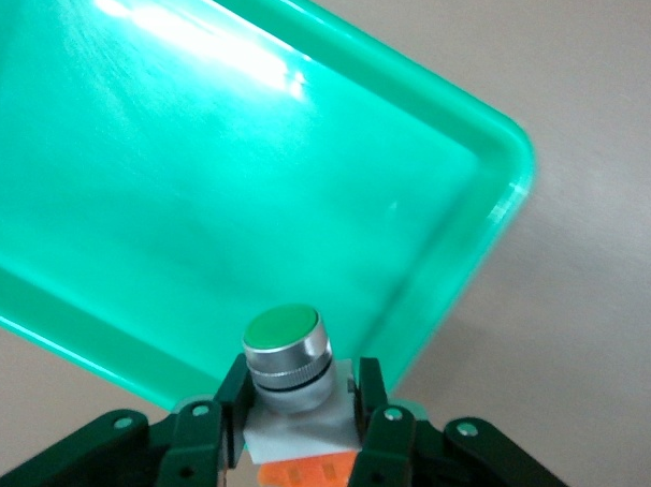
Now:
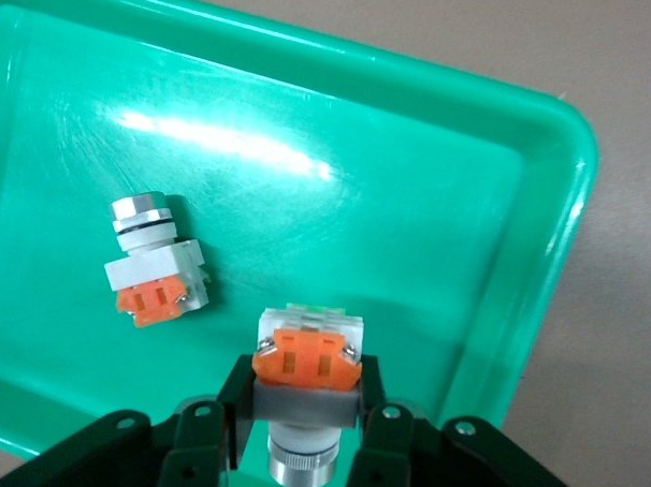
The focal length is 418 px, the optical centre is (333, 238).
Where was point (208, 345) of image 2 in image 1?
[184, 263]
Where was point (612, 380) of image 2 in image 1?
[501, 345]
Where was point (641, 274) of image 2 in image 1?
[543, 271]
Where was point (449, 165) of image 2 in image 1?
[418, 153]
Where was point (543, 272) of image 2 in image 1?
[468, 258]
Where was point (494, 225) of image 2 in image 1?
[442, 211]
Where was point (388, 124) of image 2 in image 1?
[375, 106]
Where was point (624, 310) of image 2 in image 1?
[523, 296]
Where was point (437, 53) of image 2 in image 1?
[431, 52]
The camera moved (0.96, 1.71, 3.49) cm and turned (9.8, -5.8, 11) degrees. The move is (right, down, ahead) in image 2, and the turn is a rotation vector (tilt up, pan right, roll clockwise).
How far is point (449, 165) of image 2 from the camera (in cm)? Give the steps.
Same point in image 1: (418, 153)
Lens distortion: small
With the camera's turn undone = (418, 153) rotated by (-9.8, 5.8, -11) degrees = (449, 205)
Parallax in y = 205 - 165 = 40 px
Pixels from centre = 205 - 238 = -33 px
Depth = (focal length * move down - pixels from centre * move ahead) / parallax = (418 * 1.71 - (-33) * 3.49) / 40 = (714.78 - (-115.17)) / 40 = 829.95 / 40 = 20.7 cm
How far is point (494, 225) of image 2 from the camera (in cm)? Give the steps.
Same point in image 1: (442, 211)
Lens distortion: small
With the camera's turn undone = (442, 211) rotated by (-9.8, 5.8, -11) degrees = (488, 257)
Parallax in y = 257 - 225 = 32 px
Pixels from centre = 257 - 238 = 19 px
Depth = (focal length * move down - pixels from centre * move ahead) / parallax = (418 * 1.71 - 19 * 3.49) / 32 = (714.78 - 66.31) / 32 = 648.47 / 32 = 20.3 cm
